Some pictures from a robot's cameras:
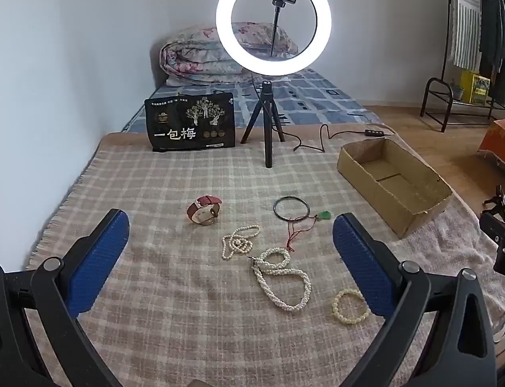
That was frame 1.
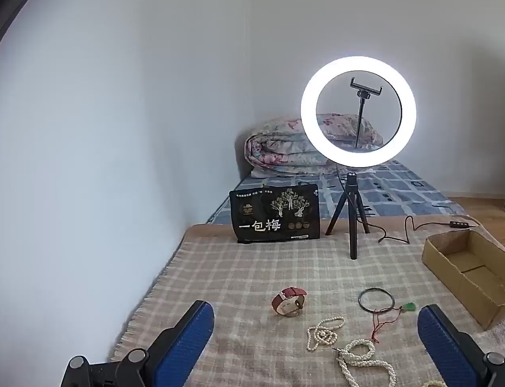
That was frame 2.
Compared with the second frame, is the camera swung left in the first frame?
no

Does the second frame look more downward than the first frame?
no

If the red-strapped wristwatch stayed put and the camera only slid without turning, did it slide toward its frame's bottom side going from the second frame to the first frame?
yes

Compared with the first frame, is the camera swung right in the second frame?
no

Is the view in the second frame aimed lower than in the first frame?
no

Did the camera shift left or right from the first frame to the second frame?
left

